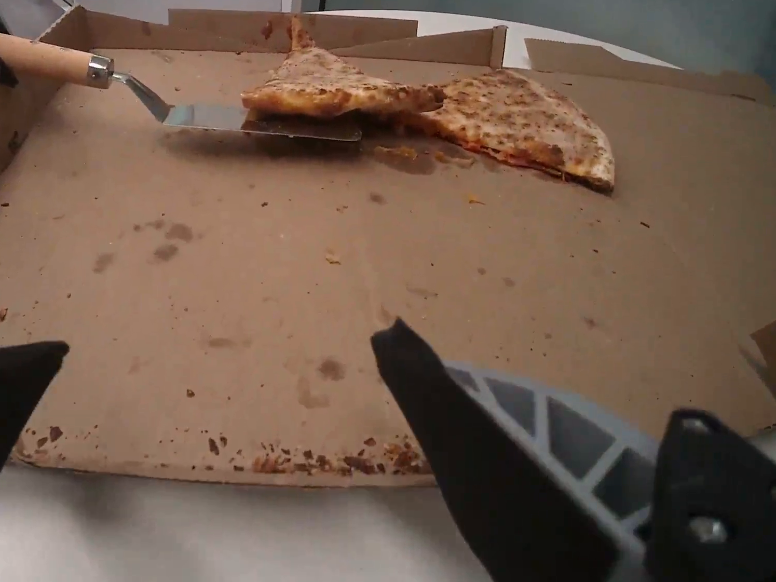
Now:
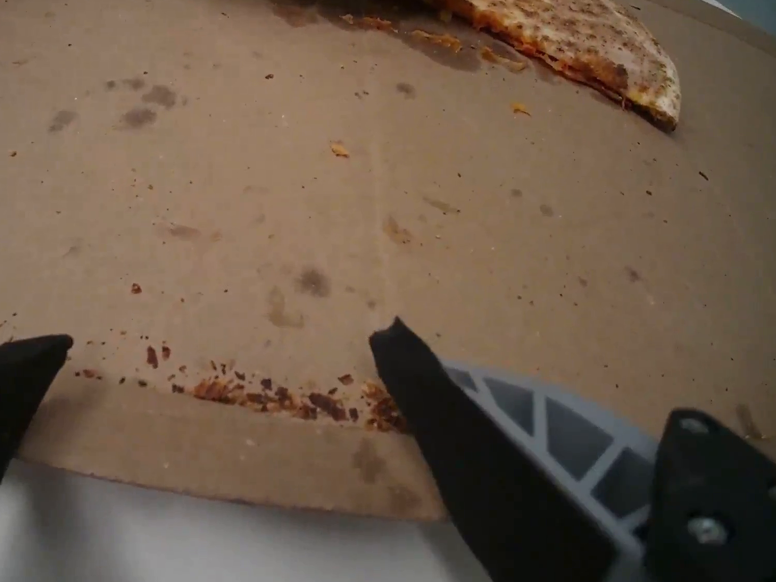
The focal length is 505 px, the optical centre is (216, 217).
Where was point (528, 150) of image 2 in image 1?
[487, 234]
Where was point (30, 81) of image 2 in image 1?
[72, 232]
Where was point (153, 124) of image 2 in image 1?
[179, 257]
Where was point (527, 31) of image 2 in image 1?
[470, 132]
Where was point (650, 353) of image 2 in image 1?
[614, 384]
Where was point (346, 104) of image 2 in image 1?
[330, 218]
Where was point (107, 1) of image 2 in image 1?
[121, 155]
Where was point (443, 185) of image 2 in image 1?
[420, 274]
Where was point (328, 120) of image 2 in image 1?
[318, 234]
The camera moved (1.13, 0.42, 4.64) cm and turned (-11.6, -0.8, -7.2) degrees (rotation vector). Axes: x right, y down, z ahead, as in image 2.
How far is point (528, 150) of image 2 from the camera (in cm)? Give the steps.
Same point in image 1: (487, 234)
Lens distortion: too large to triangulate
Estimated depth ≈ 22.3 cm
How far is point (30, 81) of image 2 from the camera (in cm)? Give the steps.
Same point in image 1: (72, 232)
Lens distortion: small
Corrected for the turn = (72, 232) rotated by (11.6, 0.8, 7.2) degrees = (83, 111)
Shift in x = 83 - 30 = 53 px
Pixels from centre = 83 - 216 = -133 px
Depth = (focal length * move right - pixels from centre * move ahead) / shift = (505 * 1.13 - (-133) * 4.64) / 53 = (570.65 - (-617.12)) / 53 = 1187.77 / 53 = 22.4 cm
